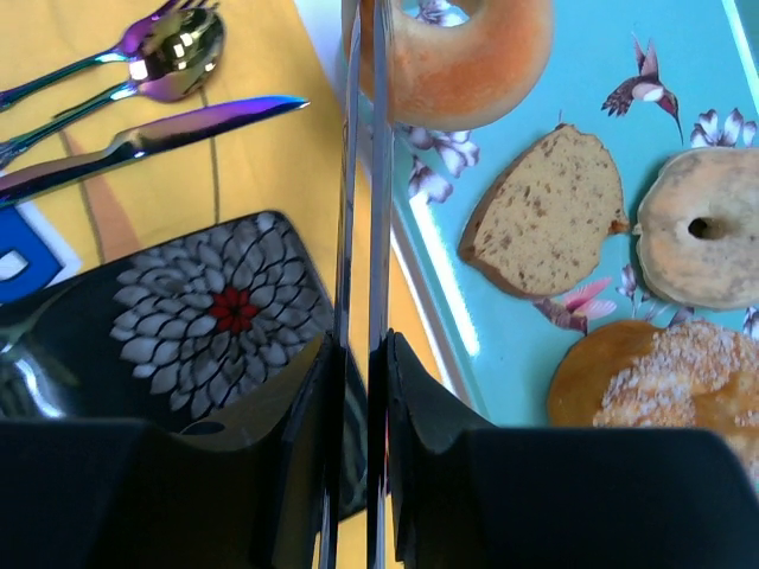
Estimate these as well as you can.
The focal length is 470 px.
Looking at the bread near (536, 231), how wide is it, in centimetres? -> That'd be about 11.1 cm.
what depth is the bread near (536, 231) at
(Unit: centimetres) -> Depth: 29.1 cm.
